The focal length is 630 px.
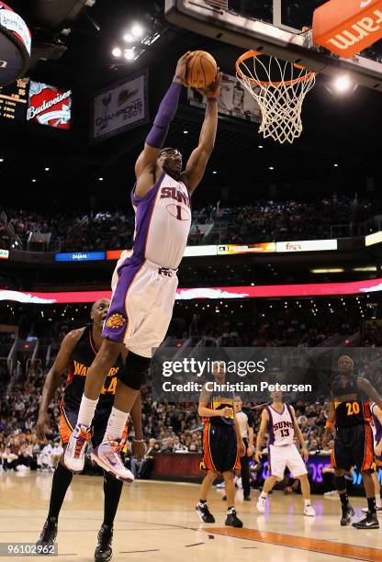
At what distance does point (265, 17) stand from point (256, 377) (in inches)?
566

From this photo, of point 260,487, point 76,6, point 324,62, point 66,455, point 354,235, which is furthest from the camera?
point 354,235

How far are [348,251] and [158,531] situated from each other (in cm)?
2058

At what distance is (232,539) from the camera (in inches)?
237

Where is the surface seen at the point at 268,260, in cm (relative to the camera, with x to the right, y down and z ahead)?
(331, -88, 2694)

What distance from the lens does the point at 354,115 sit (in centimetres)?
2419

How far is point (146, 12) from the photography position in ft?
66.1

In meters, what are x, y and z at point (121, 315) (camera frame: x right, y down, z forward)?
(-0.42, 0.21, 3.79)

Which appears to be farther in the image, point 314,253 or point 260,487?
point 314,253

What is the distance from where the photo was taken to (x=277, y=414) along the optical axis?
10.2 metres

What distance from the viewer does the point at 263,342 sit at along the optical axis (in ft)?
83.4

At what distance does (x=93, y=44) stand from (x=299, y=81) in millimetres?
16849

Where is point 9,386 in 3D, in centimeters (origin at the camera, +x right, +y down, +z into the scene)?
(-699, 405, 2436)

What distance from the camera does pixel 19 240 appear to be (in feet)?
95.0

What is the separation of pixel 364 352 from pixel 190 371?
6.23m

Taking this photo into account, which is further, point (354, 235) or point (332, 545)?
point (354, 235)

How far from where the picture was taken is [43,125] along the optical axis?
82.7 ft

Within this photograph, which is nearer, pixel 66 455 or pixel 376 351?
pixel 66 455

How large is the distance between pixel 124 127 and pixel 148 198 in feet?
67.9

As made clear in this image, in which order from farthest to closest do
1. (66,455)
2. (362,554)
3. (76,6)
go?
(76,6) > (362,554) > (66,455)

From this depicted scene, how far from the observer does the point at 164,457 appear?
16578 mm

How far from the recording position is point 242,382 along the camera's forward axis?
18688mm

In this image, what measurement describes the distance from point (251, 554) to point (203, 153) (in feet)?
10.3
